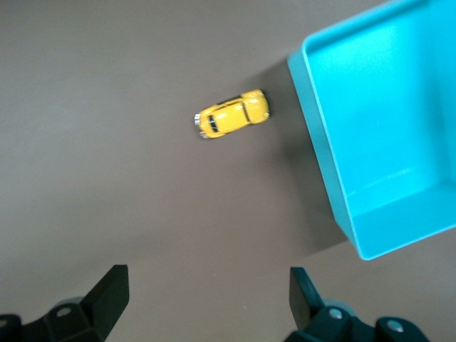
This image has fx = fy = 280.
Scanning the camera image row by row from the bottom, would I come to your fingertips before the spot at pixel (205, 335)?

No.

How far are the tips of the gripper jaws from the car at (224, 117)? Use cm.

The gap is 28.6 centimetres.

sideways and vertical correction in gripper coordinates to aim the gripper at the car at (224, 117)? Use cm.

It's 0.5 centimetres right and 11.1 centimetres up in the gripper's frame.

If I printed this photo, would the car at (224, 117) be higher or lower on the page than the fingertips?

The car at (224, 117) is higher in the photo.

